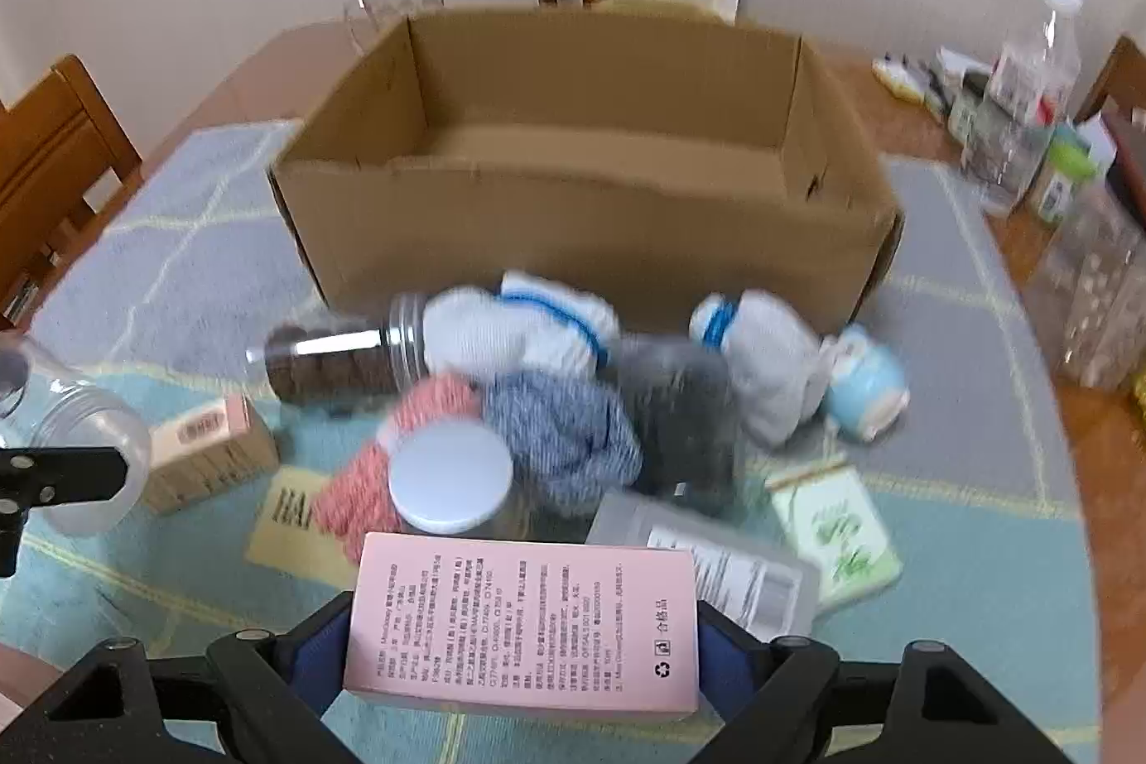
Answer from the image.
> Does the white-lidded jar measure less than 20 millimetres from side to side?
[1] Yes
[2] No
2
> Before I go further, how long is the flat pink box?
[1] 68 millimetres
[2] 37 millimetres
1
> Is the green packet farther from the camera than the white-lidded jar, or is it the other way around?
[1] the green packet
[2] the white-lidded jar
1
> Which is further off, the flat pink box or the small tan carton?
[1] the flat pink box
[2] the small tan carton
2
